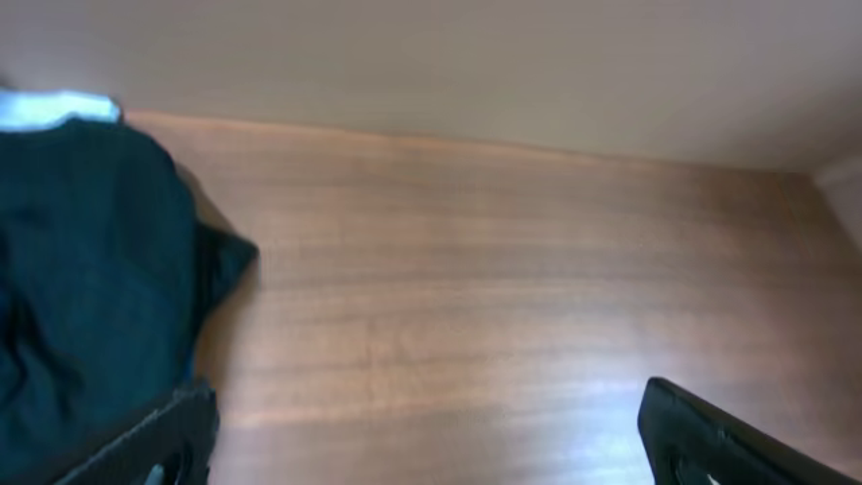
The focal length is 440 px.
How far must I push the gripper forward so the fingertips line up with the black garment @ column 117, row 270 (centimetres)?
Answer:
23 cm
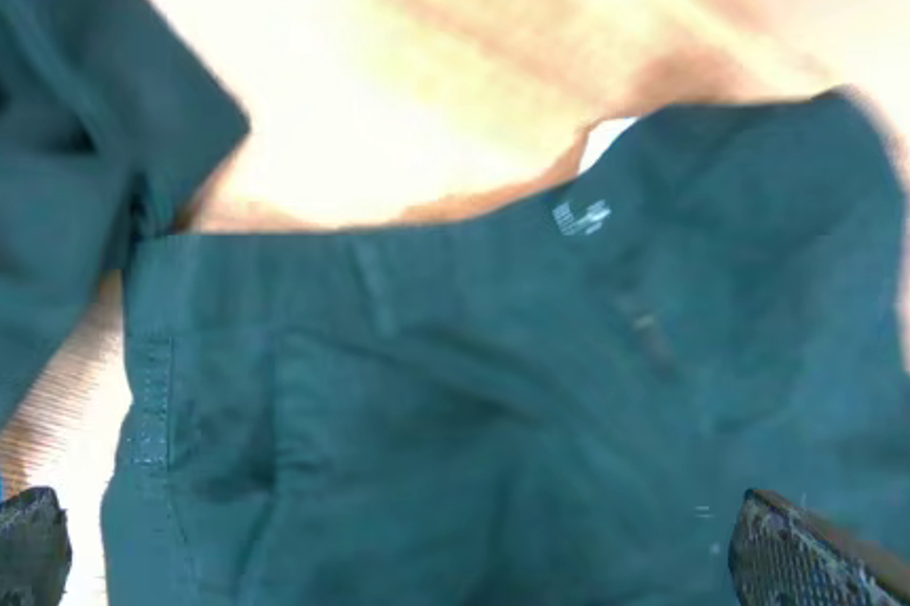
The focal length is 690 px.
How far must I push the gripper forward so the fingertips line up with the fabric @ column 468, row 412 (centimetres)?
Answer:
21 cm
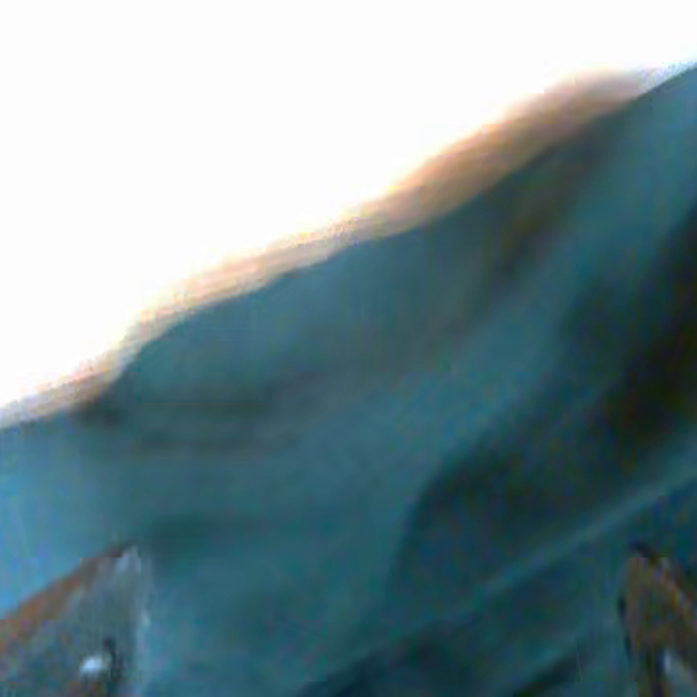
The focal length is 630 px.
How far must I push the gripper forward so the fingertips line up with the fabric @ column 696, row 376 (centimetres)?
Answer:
8 cm
